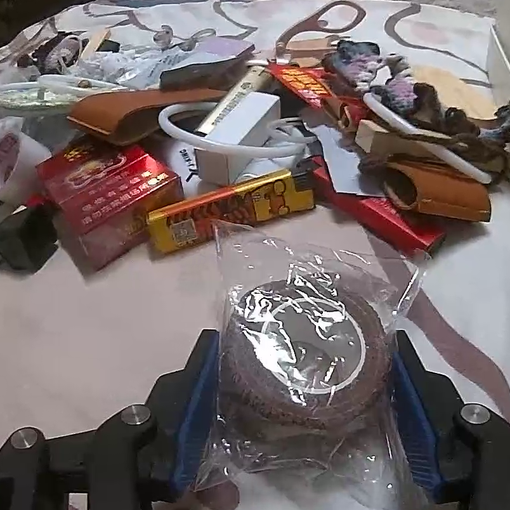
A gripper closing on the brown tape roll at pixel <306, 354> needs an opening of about 43 millimetres.
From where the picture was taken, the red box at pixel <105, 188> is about 167 millimetres away.
